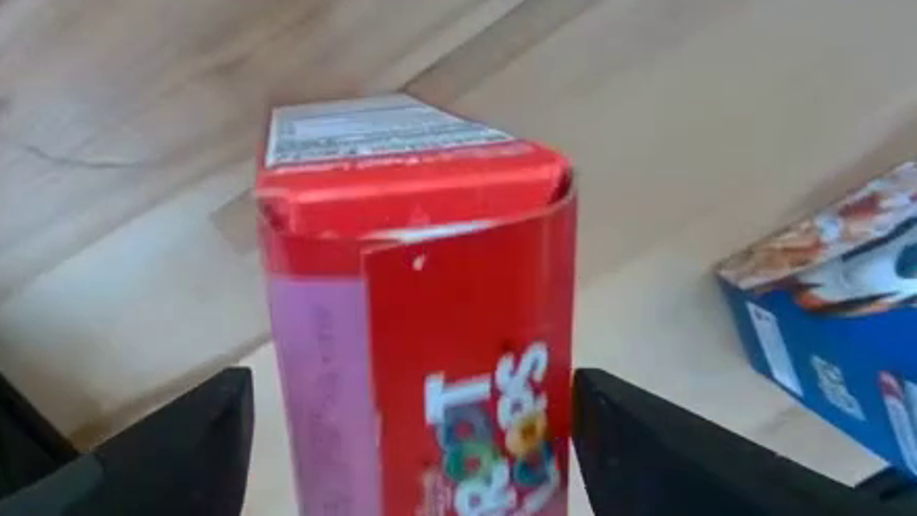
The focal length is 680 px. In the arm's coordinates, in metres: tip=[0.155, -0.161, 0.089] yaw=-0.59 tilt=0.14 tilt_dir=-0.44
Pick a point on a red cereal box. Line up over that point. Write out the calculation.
Red cereal box: pixel (418, 383)
Where the gripper would land: (422, 402)
Offset right in the image ≈ -0.004 m
Offset up in the image ≈ 0.014 m
Image right, in the arm's axes = (cos(yaw), sin(yaw)) = (cos(-0.59), sin(-0.59)) = (0.831, -0.556)
Image up, in the arm's axes = (-sin(yaw), cos(yaw)) = (0.556, 0.831)
Move = offset right * image right + offset up * image up = -0.004 * (0.831, -0.556) + 0.014 * (0.556, 0.831) = (0.004, 0.014) m
New position = tip + move = (0.155, -0.161) + (0.004, 0.014) = (0.159, -0.147) m
Length of the move = sqrt(0.004^2 + 0.014^2) = 0.015 m
Lined up to begin with (within 0.02 m)? 0.015 < 0.02, so yes
